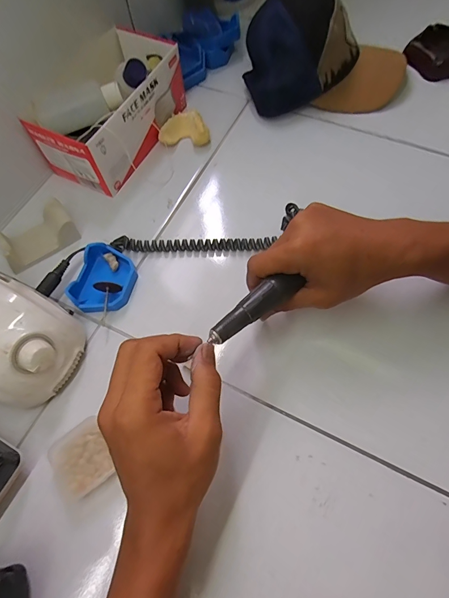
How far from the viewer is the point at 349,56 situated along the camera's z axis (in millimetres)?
482

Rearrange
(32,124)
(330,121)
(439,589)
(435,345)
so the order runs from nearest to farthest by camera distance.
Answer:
(439,589) → (435,345) → (32,124) → (330,121)

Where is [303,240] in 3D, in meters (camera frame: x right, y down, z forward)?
(0.066, -0.049, 0.287)

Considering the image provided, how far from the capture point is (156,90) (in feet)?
1.454

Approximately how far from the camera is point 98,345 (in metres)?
0.372

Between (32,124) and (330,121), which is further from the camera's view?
(330,121)

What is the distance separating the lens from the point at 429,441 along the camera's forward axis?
32.3cm

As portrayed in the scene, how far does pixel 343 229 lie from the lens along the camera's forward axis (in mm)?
297

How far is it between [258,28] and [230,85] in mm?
91

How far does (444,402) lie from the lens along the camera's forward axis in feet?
1.099

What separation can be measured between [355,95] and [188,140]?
254 mm

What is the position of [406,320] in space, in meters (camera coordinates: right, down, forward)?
(0.193, 0.023, 0.363)

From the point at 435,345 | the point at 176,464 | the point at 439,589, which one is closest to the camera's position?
the point at 176,464

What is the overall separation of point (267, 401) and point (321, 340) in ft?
0.287

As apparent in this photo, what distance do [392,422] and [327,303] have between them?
0.446ft

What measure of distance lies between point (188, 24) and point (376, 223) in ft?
1.531

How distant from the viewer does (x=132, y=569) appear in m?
0.232

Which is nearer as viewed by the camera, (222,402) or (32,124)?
(222,402)

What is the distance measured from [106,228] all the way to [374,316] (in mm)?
339

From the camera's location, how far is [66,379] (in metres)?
0.351

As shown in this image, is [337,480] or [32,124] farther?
[32,124]

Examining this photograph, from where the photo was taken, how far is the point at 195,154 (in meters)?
0.484

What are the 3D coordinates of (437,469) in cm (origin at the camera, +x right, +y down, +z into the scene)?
(19.4, 15.5, 31.1)
